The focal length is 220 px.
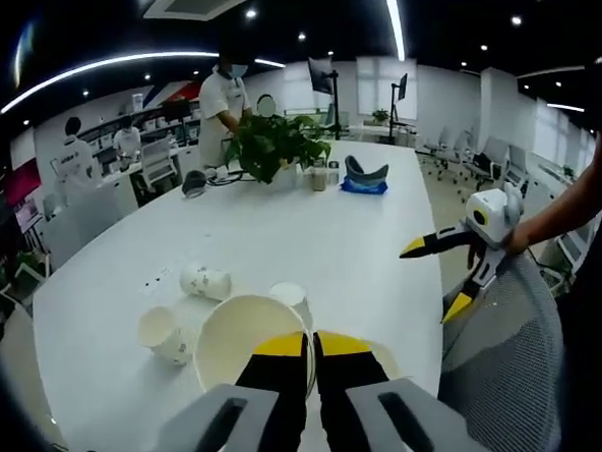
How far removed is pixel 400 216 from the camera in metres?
0.624

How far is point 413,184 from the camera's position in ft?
2.834

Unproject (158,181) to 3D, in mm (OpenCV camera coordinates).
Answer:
(-1990, -622, 2471)

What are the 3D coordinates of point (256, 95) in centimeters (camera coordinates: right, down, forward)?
(-136.9, -397.0, 558.2)

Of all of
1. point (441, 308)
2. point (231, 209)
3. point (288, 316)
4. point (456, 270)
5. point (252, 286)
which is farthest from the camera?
point (456, 270)

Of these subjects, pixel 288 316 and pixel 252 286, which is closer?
pixel 288 316

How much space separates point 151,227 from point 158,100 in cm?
564.3

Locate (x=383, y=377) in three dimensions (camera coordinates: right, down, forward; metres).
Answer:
(0.031, 0.058, 0.063)

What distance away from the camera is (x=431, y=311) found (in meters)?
0.321

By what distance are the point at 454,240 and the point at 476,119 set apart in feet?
18.444

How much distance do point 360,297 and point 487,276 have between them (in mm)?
233

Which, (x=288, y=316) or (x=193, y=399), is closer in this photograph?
(x=288, y=316)

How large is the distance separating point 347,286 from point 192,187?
79.8 cm

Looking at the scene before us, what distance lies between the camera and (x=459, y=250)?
1649 mm

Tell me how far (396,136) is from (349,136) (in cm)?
111.6

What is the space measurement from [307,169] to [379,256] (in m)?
0.487

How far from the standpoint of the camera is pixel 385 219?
0.612 m

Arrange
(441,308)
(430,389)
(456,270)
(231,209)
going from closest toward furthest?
(430,389) < (441,308) < (231,209) < (456,270)

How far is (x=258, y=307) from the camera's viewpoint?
5.04 inches

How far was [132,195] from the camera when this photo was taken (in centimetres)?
219.6

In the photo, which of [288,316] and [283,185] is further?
[283,185]

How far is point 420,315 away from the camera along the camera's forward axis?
32.0 centimetres

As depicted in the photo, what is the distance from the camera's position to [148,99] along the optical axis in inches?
147.23
